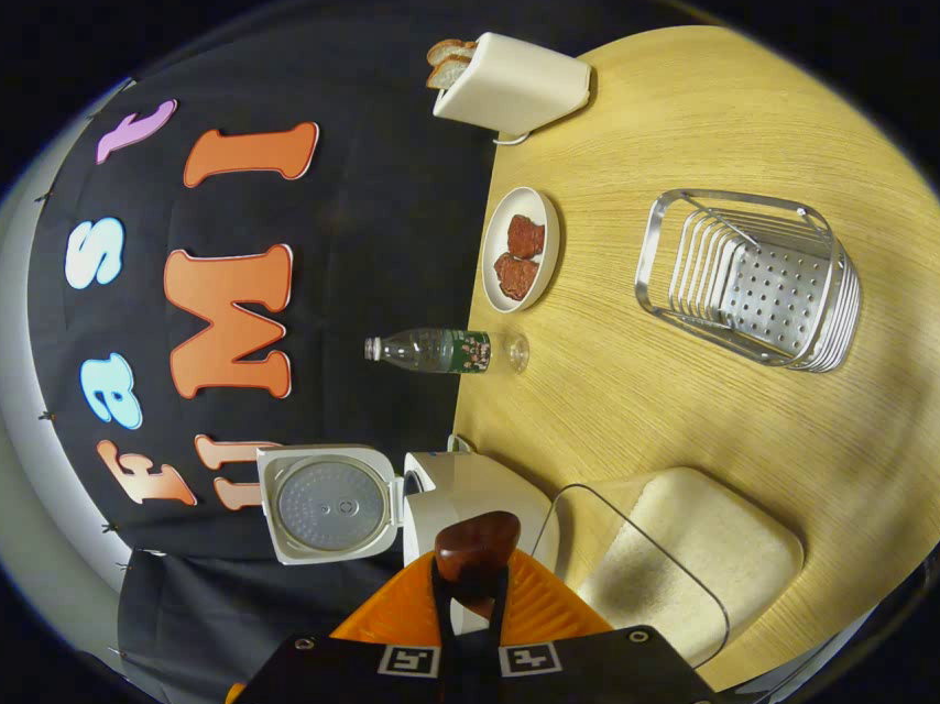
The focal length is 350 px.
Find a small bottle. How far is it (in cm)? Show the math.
Pixel: (430, 350)
Edge pixels: (364, 348), (527, 353)
Apparent span = sqrt((527 - 364)^2 + (353 - 348)^2) = 163 px
Real span ≈ 21.6 cm
Depth = focal length * real span / apparent span = 350 * 21.6 / 163 = 46.4 cm
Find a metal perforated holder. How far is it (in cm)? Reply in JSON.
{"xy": [757, 311], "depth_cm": 16.7}
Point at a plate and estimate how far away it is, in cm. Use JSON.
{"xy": [523, 201], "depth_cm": 42.7}
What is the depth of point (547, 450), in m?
0.45
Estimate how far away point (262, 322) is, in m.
0.63
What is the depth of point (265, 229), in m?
0.55
